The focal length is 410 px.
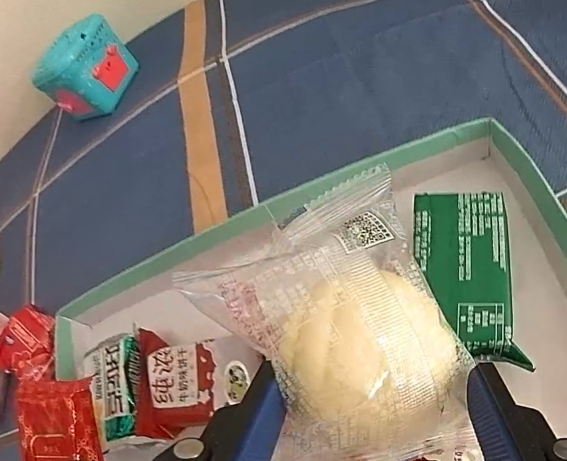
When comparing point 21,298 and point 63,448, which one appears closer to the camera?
point 63,448

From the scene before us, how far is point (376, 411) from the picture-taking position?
99mm

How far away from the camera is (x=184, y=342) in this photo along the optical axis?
22.6cm

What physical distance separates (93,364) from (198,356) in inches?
3.18

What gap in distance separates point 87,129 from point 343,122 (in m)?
0.286

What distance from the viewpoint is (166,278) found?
0.238 m

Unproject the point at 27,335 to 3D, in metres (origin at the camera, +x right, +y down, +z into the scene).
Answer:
(-0.190, 0.069, 0.248)

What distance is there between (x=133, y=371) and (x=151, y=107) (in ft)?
0.768

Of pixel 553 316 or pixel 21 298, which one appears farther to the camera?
pixel 21 298

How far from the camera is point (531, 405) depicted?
139 mm

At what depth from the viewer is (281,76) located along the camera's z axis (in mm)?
289

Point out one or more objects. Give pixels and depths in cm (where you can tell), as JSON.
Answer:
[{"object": "clear-wrapped bun", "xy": [365, 344]}, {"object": "dark green pack", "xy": [463, 271], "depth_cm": 15.2}]

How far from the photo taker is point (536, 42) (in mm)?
217

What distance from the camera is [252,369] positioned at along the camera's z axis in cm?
17.3

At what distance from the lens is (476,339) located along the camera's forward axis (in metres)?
0.139

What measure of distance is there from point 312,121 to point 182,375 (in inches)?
6.69

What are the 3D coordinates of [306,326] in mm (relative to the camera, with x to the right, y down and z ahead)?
(6, 27, 114)

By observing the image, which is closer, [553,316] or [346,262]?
[346,262]
